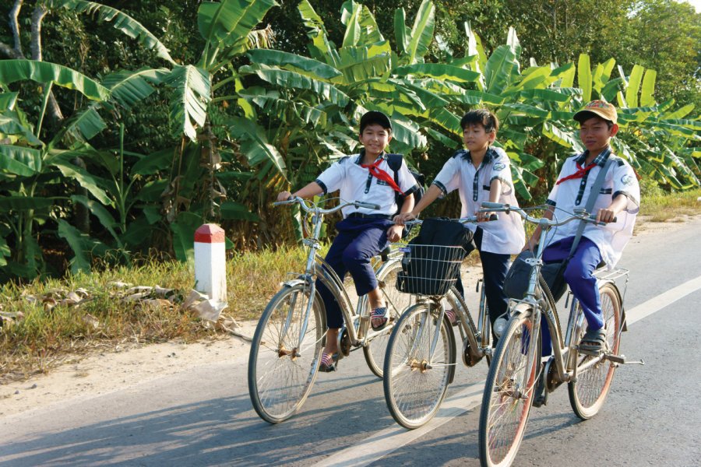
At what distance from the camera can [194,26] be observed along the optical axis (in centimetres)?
1223

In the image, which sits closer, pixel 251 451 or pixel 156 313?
pixel 251 451

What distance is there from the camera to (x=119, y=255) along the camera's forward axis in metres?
9.54

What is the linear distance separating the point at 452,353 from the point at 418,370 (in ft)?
0.83

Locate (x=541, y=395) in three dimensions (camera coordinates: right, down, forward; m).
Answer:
(1.02, 0.87, 3.88)

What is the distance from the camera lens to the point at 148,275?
7266 millimetres

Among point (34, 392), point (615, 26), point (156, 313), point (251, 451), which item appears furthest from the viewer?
point (615, 26)

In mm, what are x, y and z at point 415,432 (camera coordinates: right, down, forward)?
(369, 1128, 4125)

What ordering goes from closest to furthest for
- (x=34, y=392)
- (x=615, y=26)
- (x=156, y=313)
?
(x=34, y=392)
(x=156, y=313)
(x=615, y=26)

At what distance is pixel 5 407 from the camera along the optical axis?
14.6 feet

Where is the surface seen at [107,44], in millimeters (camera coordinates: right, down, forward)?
(-3670, -2848, 10977)

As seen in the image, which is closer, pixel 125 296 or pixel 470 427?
pixel 470 427

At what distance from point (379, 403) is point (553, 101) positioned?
27.8ft

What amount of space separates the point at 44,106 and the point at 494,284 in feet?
21.1

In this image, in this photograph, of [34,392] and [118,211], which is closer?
[34,392]

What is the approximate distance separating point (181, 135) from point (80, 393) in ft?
14.0

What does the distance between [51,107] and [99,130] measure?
192cm

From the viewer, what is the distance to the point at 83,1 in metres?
9.09

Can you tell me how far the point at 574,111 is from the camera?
13.2 meters

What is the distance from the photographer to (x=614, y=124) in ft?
13.9

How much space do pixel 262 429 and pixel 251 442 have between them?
201mm

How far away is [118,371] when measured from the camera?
5.11 metres

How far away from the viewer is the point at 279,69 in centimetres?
877
